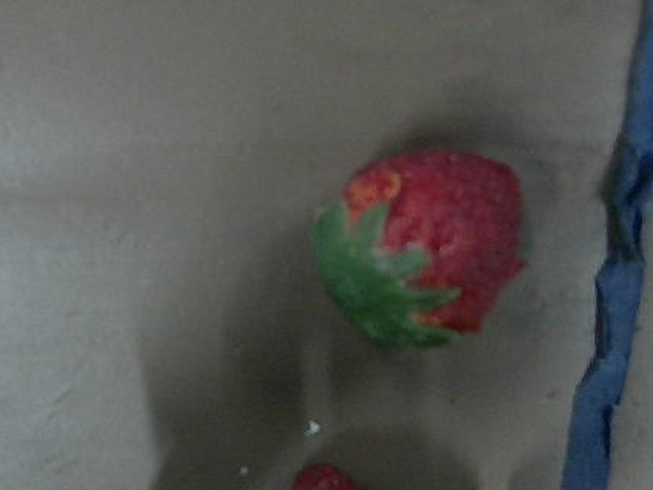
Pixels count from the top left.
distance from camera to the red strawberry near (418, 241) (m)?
0.105

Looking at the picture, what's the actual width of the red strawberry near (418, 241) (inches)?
1.3

